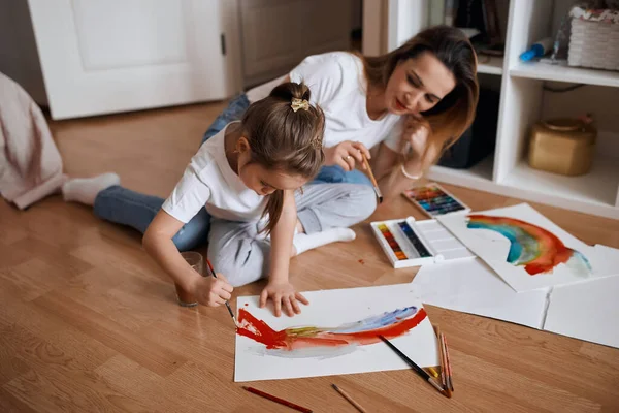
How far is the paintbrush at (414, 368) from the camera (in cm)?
104.8
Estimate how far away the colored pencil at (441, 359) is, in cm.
107.5
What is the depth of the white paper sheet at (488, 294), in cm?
126.7
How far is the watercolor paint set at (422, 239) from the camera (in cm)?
145.8
